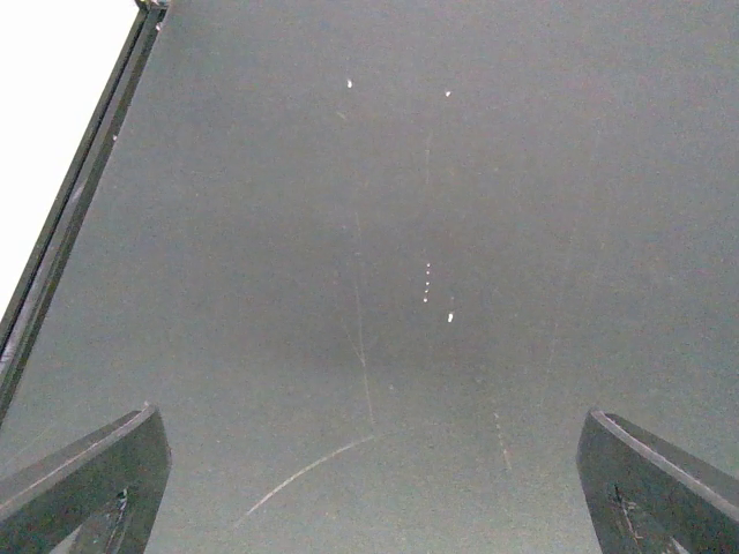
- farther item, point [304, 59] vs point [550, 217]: point [304, 59]
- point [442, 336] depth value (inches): 11.8
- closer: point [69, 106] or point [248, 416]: point [248, 416]
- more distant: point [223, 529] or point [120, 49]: point [120, 49]
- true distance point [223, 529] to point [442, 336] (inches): 6.8
